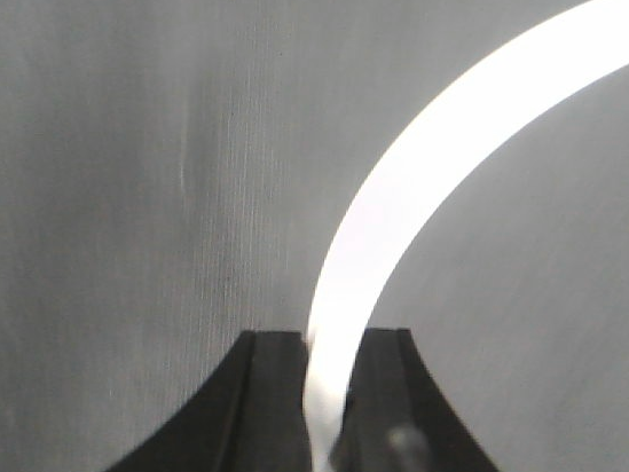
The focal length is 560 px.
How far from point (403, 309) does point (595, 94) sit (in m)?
0.19

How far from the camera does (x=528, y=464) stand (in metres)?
0.31

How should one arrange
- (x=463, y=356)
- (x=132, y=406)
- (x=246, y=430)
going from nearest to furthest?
(x=246, y=430), (x=132, y=406), (x=463, y=356)

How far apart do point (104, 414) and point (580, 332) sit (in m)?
0.26

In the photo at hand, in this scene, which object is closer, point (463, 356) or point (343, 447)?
point (343, 447)

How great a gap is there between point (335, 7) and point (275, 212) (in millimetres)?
135

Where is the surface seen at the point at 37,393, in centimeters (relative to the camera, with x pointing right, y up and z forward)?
(-13.9, -7.9, 29.2)

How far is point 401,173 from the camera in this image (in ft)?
0.36

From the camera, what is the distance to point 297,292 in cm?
31.3

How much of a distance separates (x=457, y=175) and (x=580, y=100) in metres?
0.29

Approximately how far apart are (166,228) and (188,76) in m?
0.09

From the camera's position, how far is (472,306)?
12.70 inches

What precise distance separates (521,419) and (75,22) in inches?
13.26

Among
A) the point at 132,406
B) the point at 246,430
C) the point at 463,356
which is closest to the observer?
the point at 246,430

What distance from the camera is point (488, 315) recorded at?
0.32m

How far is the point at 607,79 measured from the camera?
0.34 m

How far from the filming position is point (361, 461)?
0.08 m

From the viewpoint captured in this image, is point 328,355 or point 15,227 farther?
point 15,227

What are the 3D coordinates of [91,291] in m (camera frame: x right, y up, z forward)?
(-0.118, -0.029, 0.303)

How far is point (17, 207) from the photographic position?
0.31m

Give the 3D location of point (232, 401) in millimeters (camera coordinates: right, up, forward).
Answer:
(-13, -27, 94)

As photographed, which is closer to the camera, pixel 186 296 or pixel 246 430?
pixel 246 430

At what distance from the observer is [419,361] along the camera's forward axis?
106mm
